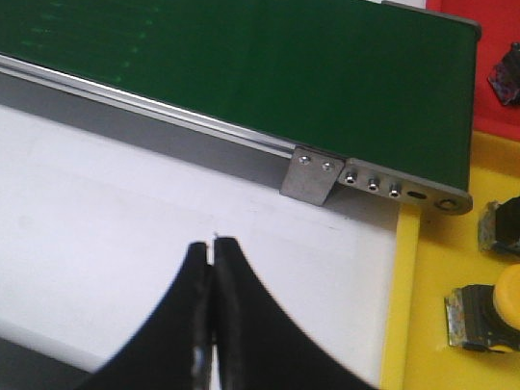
(1) move needed by the fingertips to reach the yellow button at (507, 284), gripper frame
I need it in cm. Tell me briefly.
Solution: About 15.8 cm right, 9.0 cm down and 12.0 cm forward.
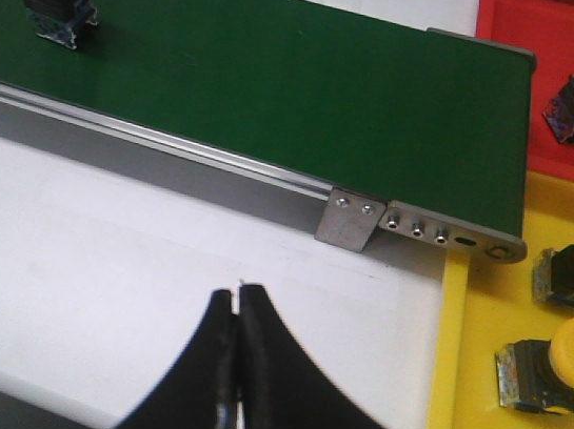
(2) move needed by the fingertips to reach the yellow button at (560, 351), gripper frame
I need it in cm. Tell me briefly.
Solution: About 15.6 cm right, 9.5 cm down and 11.5 cm forward.
